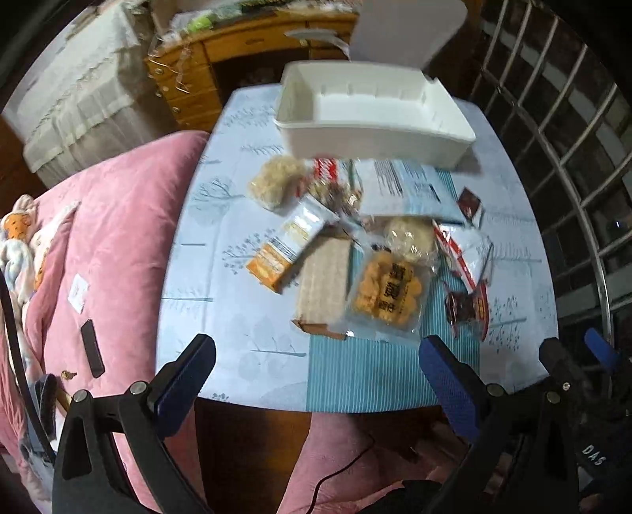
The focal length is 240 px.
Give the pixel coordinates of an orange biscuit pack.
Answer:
[389,293]

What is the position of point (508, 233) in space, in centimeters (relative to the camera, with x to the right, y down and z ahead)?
(35.0, -6.2, 33.6)

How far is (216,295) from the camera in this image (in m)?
0.316

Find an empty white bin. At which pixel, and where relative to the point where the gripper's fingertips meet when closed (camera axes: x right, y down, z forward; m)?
(375, 115), offset (0.128, -0.355, 0.298)

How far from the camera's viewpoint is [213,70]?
0.846m

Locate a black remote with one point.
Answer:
(93, 348)

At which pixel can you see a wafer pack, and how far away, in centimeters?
[326,283], 29.7 centimeters

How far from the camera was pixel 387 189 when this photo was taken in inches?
11.25

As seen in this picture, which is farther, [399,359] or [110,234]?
[110,234]

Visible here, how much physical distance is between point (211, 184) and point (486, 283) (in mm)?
472

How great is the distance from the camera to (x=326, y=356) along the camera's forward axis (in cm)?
28.3

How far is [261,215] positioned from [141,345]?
39.7 centimetres

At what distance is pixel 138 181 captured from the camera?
1.818ft

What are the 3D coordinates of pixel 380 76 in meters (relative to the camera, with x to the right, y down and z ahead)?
(0.145, -0.419, 0.398)

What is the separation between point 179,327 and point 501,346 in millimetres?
474

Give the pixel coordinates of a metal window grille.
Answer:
[573,158]

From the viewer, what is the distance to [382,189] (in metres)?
0.286

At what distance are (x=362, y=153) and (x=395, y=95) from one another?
10.11 inches

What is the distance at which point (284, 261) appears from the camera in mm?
298

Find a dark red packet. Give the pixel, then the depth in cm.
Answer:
(468,308), 28.0 cm

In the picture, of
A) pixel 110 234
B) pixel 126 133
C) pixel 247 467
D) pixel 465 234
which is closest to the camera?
pixel 465 234

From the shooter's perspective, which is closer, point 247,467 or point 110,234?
point 110,234

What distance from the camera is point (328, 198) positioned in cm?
32.2
